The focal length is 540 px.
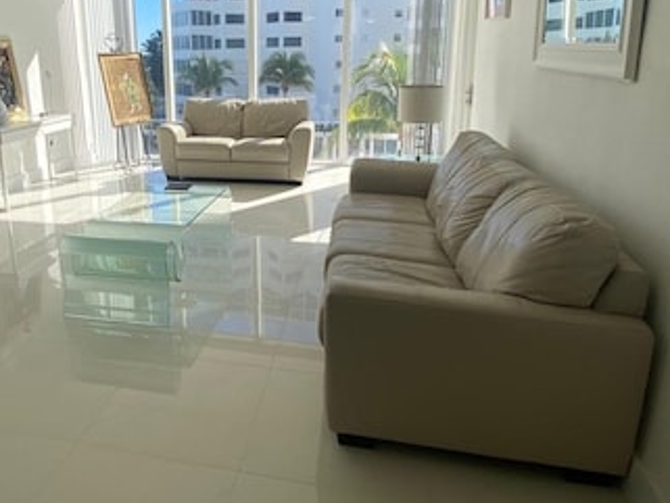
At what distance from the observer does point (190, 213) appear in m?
3.39

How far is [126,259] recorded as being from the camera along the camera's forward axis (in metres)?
2.95

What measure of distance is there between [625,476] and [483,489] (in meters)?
0.42

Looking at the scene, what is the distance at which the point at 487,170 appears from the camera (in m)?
2.61

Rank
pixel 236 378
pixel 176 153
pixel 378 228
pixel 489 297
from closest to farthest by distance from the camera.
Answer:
1. pixel 489 297
2. pixel 236 378
3. pixel 378 228
4. pixel 176 153

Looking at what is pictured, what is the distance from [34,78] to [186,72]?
1.73 meters

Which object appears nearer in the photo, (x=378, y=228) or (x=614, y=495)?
(x=614, y=495)

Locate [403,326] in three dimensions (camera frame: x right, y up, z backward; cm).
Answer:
(18, -21, -175)

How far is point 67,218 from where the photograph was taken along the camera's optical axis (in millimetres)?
4126

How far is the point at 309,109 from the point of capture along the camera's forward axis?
5751 millimetres

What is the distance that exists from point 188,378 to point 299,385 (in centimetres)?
45

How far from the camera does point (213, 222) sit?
13.3 feet

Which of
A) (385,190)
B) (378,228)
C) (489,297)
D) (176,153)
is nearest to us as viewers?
(489,297)

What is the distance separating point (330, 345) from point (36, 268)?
228 cm

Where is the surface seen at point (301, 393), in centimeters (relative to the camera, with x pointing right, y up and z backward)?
(-16, -53, -221)

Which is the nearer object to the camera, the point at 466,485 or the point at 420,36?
the point at 466,485

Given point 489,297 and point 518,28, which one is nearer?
point 489,297

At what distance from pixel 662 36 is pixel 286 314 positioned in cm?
187

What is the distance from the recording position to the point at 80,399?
6.68 feet

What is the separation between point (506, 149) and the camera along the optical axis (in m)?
3.11

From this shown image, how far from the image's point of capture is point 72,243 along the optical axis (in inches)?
108

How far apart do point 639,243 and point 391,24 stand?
441 cm

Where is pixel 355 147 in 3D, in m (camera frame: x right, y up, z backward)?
(0.18, 1.20, -6.09)
